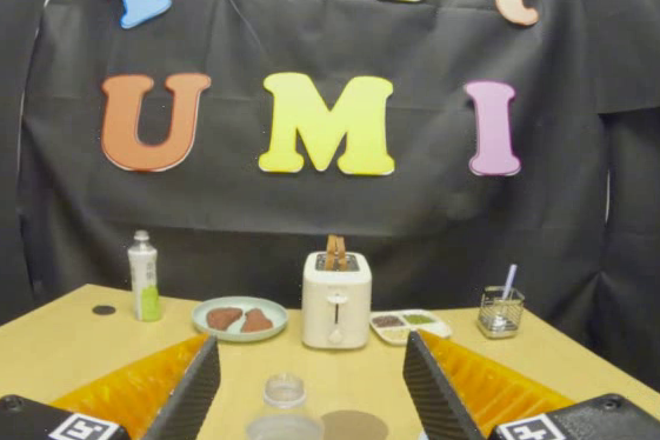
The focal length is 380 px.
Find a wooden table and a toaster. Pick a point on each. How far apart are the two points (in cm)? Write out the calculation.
Wooden table: at (15, 359), depth ~ 39.8 cm
Toaster: at (337, 299), depth ~ 62.8 cm
Gap in the image plane ~ 52.3 cm
Depth gap = 62.8 - 39.8 = 23.0 cm
Distance = sqrt(gap in the image plane**2 + depth gap**2) = sqrt(52.3**2 + 23.0**2) = 57.1 cm
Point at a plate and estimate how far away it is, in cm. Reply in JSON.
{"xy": [240, 319], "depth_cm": 73.2}
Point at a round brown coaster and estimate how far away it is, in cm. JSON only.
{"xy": [354, 431], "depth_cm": 37.1}
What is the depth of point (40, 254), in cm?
90.9
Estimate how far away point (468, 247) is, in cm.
92.7
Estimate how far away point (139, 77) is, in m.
0.95
